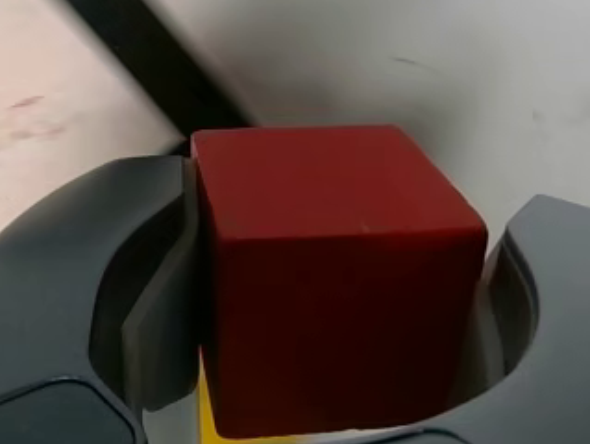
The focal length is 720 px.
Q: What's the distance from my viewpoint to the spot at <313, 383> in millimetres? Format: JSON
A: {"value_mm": 112}
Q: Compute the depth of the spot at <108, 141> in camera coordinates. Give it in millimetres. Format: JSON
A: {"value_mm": 197}
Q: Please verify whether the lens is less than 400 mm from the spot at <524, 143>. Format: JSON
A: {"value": true}
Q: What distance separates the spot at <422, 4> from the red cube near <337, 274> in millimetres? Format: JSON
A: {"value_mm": 138}
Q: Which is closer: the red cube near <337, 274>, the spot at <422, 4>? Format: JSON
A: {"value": "red cube near <337, 274>"}
